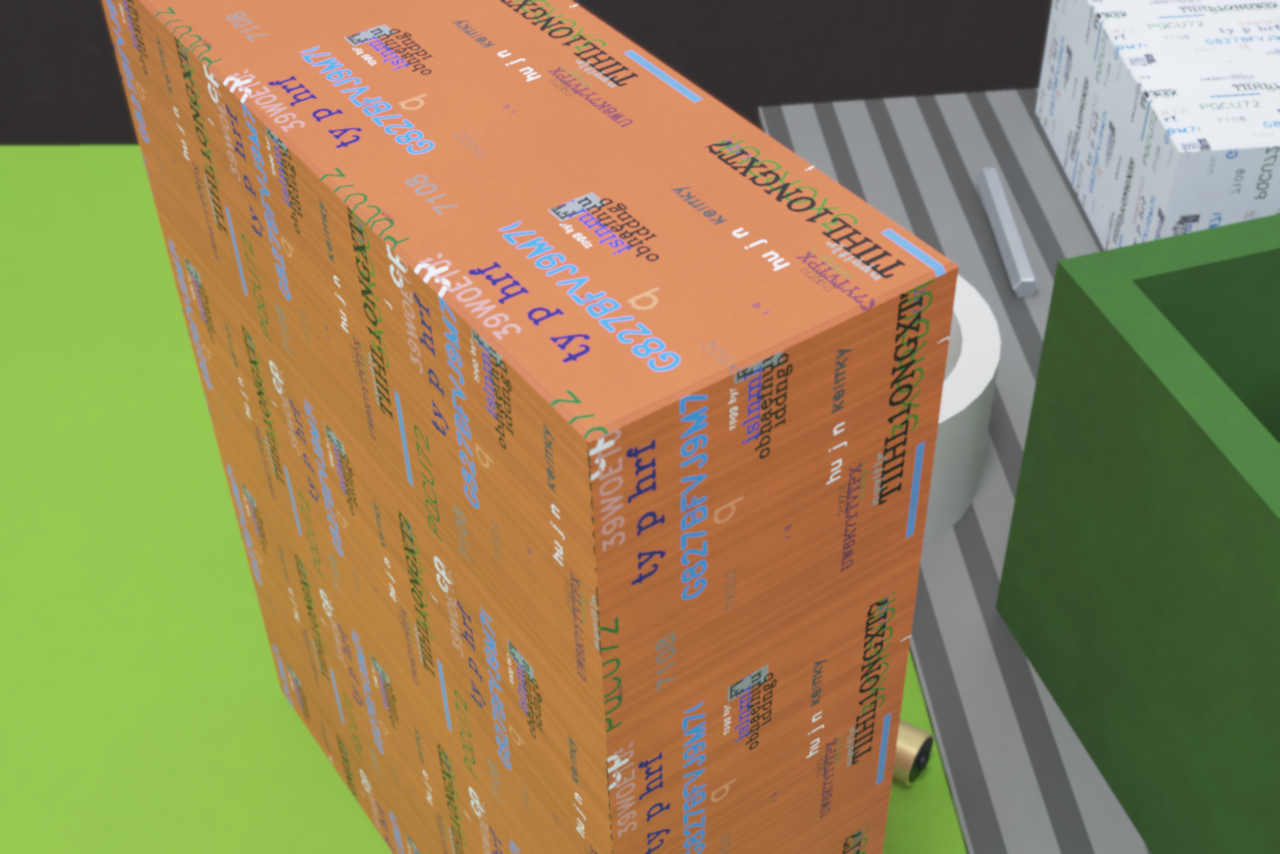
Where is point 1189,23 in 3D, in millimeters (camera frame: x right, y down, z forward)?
(191, -140, 572)

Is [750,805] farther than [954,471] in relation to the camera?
No

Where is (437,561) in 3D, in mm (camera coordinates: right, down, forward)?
(-34, 23, 276)

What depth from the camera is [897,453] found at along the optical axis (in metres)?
0.244

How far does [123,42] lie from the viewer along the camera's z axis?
312mm

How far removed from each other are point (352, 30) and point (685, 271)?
90 millimetres

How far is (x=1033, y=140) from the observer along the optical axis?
0.645 metres

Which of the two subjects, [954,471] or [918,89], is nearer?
[954,471]

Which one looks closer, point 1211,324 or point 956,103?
point 1211,324

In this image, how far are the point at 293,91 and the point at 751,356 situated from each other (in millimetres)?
99

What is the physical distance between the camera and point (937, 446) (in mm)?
456

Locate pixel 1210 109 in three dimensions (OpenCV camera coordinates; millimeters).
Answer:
(183, -102, 529)

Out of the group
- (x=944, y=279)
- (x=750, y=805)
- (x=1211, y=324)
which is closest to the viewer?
(x=944, y=279)

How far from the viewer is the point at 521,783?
0.287 meters

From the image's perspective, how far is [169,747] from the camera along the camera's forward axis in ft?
1.433

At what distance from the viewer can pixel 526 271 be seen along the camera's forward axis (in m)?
0.227

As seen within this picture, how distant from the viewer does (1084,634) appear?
412mm

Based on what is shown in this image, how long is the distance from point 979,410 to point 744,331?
262mm

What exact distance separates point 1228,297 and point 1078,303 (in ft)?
0.134

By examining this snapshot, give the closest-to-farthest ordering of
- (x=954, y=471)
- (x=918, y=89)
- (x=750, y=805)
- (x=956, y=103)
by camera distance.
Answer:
(x=750, y=805), (x=954, y=471), (x=956, y=103), (x=918, y=89)

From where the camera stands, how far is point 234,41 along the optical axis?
0.912ft

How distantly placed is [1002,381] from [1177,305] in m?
0.150
